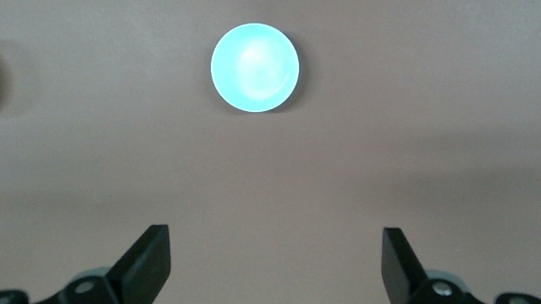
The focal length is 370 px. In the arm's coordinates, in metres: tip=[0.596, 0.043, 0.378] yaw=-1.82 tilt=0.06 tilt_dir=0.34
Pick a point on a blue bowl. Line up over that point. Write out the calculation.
Blue bowl: pixel (254, 59)
Where the gripper would land: (302, 126)
Error right in the picture ≈ -0.069 m
Error up in the picture ≈ 0.100 m
Picture right, in the arm's axes = (cos(yaw), sin(yaw)) = (cos(-1.82), sin(-1.82)) = (-0.247, -0.969)
Picture up, in the arm's axes = (-sin(yaw), cos(yaw)) = (0.969, -0.247)
Move = error right × picture right + error up × picture up = -0.069 × (-0.247, -0.969) + 0.100 × (0.969, -0.247) = (0.114, 0.042) m
Goal = tip + move = (0.596, 0.043) + (0.114, 0.042) = (0.710, 0.085) m
Length of the move = √(0.114² + 0.042²) = 0.121 m
Already lined up (within 0.02 m)? 0.121 ≥ 0.02, so no
